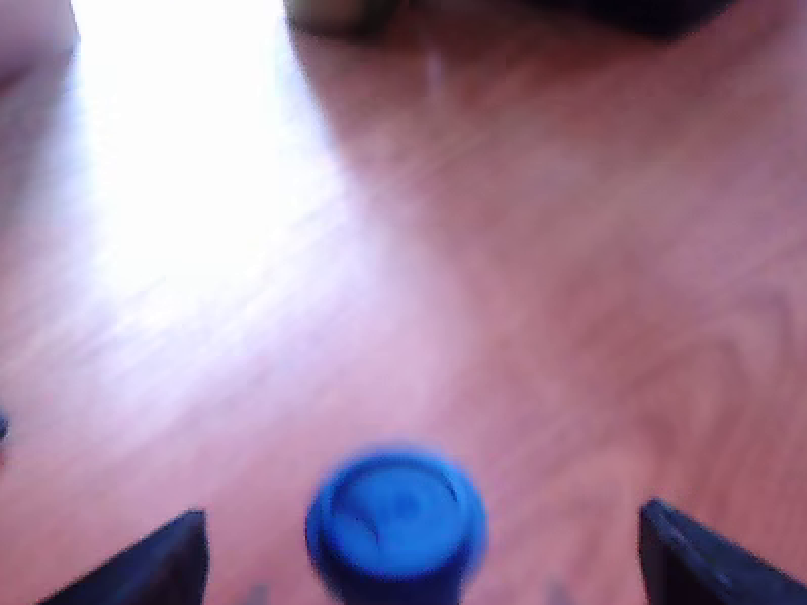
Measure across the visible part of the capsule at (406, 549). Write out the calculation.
Physical size: about 3.4 cm
Edges: (332, 592), (483, 506)
Apparent size = sqrt((483 - 332)^2 + (592 - 506)^2) = 174 px
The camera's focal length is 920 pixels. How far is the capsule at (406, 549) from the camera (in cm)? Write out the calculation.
Depth = focal length * physical size / apparent size = 920 * 3.4 / 174 = 18.0 cm
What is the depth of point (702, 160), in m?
0.33
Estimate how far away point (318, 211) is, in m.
0.32
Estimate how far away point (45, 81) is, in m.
0.39
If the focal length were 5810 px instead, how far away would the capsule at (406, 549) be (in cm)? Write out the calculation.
Depth = focal length * physical size / apparent size = 5810 * 3.4 / 174 = 113.5 cm
